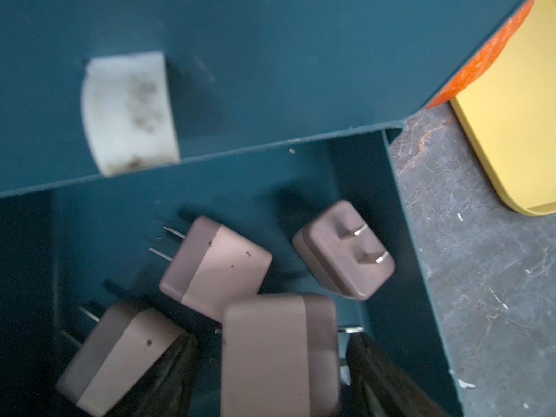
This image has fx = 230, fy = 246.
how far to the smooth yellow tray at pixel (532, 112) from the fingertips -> 17.1 inches
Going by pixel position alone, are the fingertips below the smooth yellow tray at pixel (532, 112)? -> yes
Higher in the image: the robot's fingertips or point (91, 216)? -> point (91, 216)
